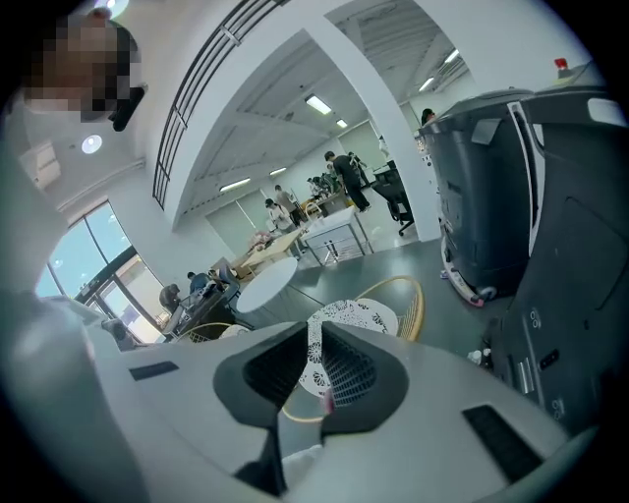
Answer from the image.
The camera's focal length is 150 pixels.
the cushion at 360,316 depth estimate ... 555 mm
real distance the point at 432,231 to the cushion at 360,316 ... 1343 mm
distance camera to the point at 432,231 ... 1283 mm
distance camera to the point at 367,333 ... 82 mm
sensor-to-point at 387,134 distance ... 972 mm
